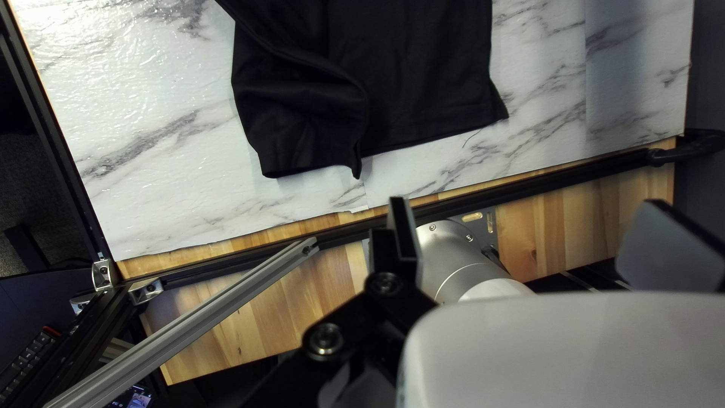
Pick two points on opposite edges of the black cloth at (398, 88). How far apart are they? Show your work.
True size ≈ 30.8 cm
Opposite edges: (233, 88), (495, 88)
Apparent size = 495 - 233 = 262 px
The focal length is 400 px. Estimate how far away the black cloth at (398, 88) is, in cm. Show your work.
Depth = focal length * true size / apparent size = 400 * 30.8 / 262 = 47.0 cm
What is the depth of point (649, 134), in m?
0.549
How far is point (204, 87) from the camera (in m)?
0.431
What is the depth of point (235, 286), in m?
0.403
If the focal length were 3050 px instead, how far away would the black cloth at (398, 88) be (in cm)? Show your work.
Depth = focal length * true size / apparent size = 3050 * 30.8 / 262 = 358.5 cm
